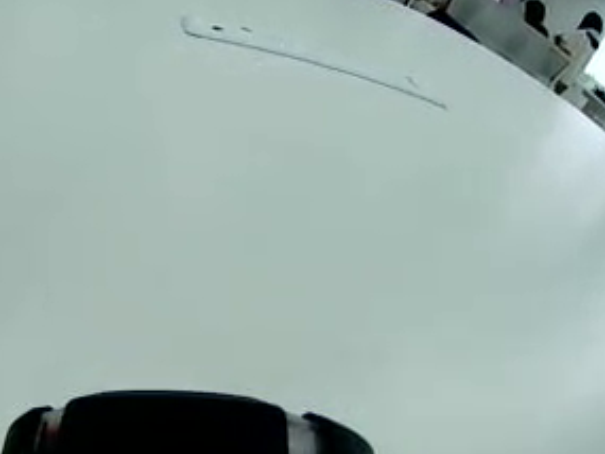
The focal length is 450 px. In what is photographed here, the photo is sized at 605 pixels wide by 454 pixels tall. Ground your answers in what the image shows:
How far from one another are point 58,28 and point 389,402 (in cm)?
35.1

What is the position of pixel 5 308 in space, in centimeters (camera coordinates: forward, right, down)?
(13.4, -10.6, 2.8)

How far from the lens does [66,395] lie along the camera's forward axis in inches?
4.87

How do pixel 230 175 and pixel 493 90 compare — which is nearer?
pixel 230 175

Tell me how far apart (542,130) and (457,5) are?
41.97 inches

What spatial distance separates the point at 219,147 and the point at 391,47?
17.24 inches

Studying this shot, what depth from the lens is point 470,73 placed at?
28.34 inches

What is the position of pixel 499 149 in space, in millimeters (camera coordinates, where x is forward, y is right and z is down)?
(486, 234, -94)

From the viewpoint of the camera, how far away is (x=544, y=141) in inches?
25.37

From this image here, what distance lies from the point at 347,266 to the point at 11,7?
36.1cm

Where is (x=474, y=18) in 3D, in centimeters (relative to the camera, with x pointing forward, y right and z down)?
(148.0, 67.8, -79.1)

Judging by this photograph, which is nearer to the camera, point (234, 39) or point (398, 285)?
point (398, 285)

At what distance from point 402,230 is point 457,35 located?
38.52 inches

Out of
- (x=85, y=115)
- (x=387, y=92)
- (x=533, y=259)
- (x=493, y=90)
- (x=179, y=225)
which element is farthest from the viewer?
(x=493, y=90)

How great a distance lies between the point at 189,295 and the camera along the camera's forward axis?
17.4 centimetres

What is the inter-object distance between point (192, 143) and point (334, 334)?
0.437 feet

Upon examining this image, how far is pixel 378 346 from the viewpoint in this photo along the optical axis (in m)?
0.20

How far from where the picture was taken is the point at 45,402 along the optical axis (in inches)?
4.67

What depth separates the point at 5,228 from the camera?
156 millimetres

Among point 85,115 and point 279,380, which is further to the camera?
point 85,115

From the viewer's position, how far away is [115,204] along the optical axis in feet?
0.62

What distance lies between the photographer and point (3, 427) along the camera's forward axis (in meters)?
0.11

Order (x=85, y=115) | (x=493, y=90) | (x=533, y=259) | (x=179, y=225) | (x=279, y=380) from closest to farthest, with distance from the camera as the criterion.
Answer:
1. (x=279, y=380)
2. (x=179, y=225)
3. (x=85, y=115)
4. (x=533, y=259)
5. (x=493, y=90)
